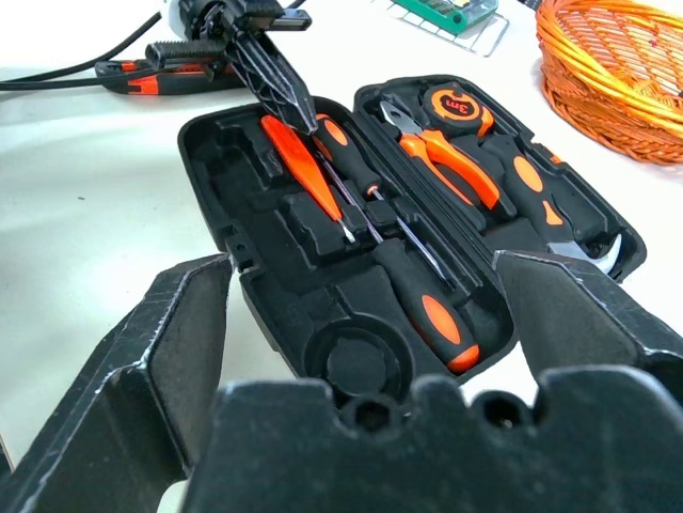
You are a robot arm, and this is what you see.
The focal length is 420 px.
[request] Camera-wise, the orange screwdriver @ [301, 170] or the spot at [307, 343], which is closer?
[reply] spot at [307, 343]
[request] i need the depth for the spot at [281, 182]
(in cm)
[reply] 29.2
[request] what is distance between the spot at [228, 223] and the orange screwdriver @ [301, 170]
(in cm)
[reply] 6.9
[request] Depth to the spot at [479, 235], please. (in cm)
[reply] 27.6
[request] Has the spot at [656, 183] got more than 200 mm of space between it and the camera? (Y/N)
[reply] Y
